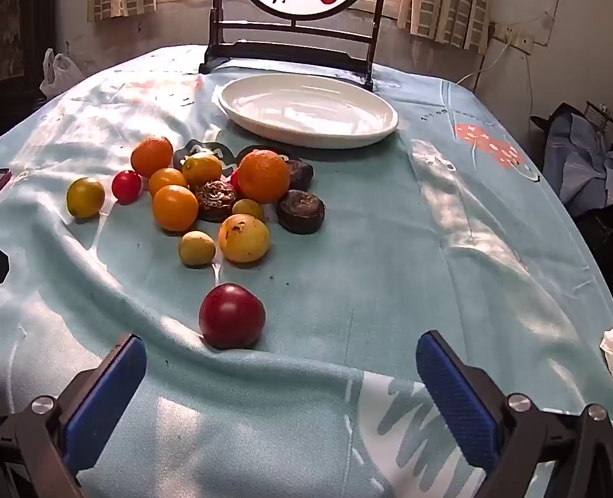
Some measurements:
Estimate the distance from the camera to point (x=329, y=64).
1. 61.3 centimetres 2. 127.6 centimetres
1
depth from camera for point (x=427, y=401)
1. 10.7 centimetres 2. 24.0 centimetres 3. 16.0 centimetres 4. 7.1 centimetres
3
I'd like the distance from the camera to point (x=524, y=197).
1. 124.8 centimetres 2. 68.0 centimetres 3. 37.1 centimetres
3
distance from camera to point (x=219, y=345)?
1. 54.7 centimetres 2. 26.0 centimetres 3. 17.9 centimetres 4. 37.7 centimetres
3
